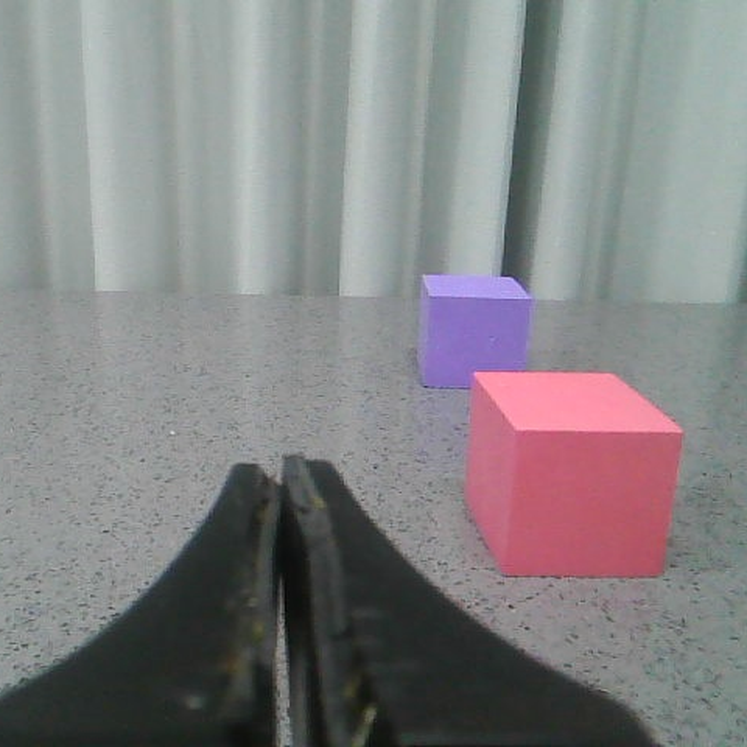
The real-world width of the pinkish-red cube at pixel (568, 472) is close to 8.4 centimeters.
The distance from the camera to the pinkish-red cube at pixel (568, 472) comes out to 27.8 centimeters.
